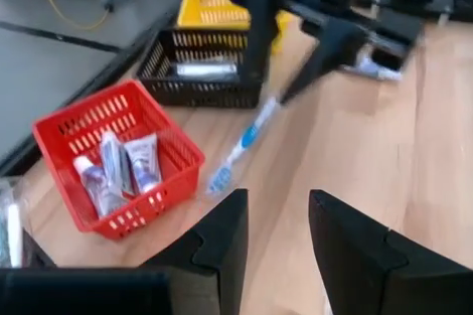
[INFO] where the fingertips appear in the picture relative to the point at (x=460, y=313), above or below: Above.
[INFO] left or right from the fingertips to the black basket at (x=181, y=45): Left.
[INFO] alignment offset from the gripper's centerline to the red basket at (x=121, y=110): Left: 15.6 cm, down: 2.7 cm.
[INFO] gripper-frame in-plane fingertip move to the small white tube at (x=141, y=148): Left: 12.5 cm, down: 6.0 cm.
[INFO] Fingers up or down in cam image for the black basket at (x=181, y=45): Up.
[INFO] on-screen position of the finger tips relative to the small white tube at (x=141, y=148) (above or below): Below.
